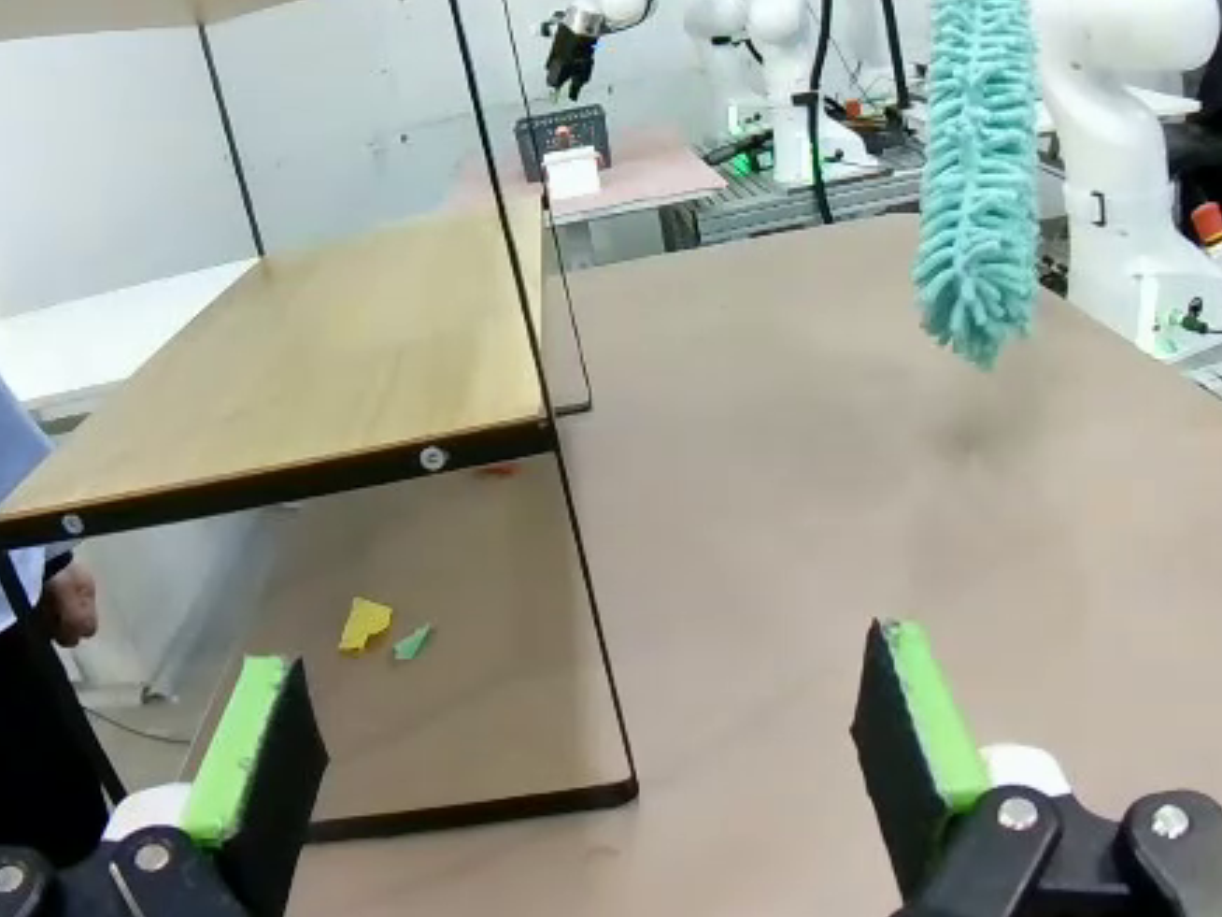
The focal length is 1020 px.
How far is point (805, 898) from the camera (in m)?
0.291
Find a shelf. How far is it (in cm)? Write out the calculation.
Pixel: (309, 363)
Edges: (84, 420), (522, 312)
Size in the image = sqrt((522 - 84)**2 + (420 - 312)**2) = 451 px
True size ~ 19.0 cm
Distance = focal length * true size / size in the image = 1020 * 19.0 / 451 = 43.0 cm
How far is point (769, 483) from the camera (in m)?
0.566
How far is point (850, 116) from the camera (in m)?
2.223
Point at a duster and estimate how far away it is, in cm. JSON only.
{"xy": [979, 152], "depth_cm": 53.2}
